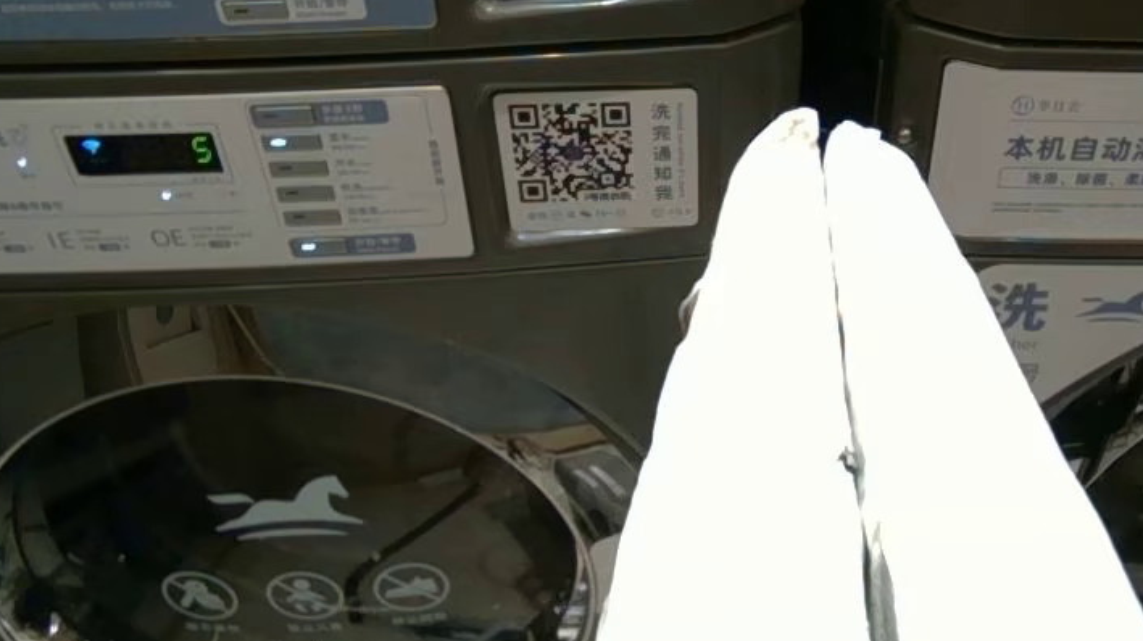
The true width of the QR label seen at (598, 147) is 9.9 centimetres.
